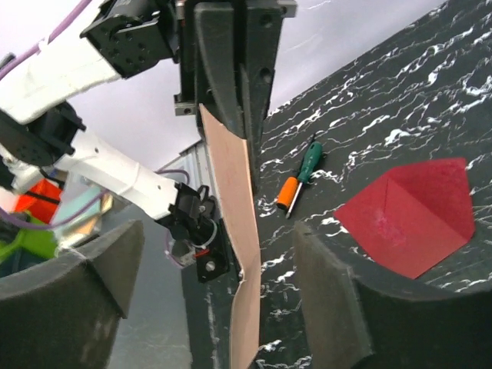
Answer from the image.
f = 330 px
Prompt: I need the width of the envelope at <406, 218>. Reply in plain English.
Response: 16.9 cm, roughly.

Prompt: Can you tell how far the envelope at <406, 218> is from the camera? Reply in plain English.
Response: Depth: 49.7 cm.

